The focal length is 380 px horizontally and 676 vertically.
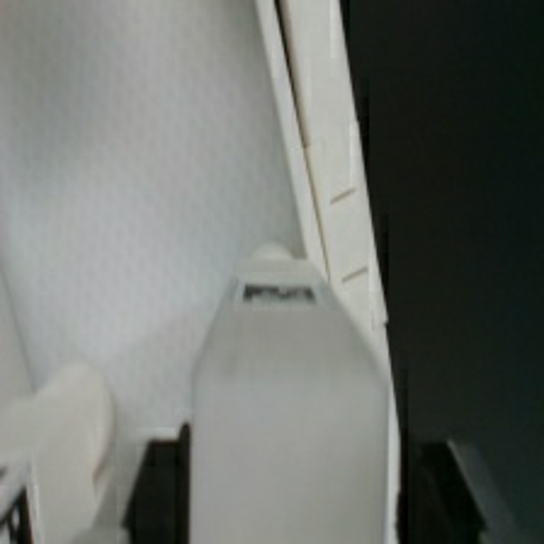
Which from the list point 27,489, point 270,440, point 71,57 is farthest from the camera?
point 71,57

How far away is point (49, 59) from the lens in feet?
0.59

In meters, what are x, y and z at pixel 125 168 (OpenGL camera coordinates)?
(-0.073, 0.027, -0.186)

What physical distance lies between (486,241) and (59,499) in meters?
0.21

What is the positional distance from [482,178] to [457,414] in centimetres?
7.1

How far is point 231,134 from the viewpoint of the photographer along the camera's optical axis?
0.19m

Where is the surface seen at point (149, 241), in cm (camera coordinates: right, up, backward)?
(-6.3, 0.7, -19.0)

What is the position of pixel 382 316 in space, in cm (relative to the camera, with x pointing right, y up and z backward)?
(4.8, -1.2, -17.2)

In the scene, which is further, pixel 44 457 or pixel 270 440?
pixel 44 457

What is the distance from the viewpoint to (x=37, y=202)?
0.610ft

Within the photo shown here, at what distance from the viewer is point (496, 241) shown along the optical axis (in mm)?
200

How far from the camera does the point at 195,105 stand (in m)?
0.18

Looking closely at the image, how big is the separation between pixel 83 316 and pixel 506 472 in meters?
0.23

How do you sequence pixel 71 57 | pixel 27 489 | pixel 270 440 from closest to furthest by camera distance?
pixel 270 440 < pixel 27 489 < pixel 71 57

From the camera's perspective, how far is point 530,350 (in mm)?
206

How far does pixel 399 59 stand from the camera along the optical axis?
189 millimetres

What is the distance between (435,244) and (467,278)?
20 millimetres

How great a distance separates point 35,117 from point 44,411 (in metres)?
0.08

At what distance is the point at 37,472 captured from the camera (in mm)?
134

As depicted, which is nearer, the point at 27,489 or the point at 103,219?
the point at 27,489

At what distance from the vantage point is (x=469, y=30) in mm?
190
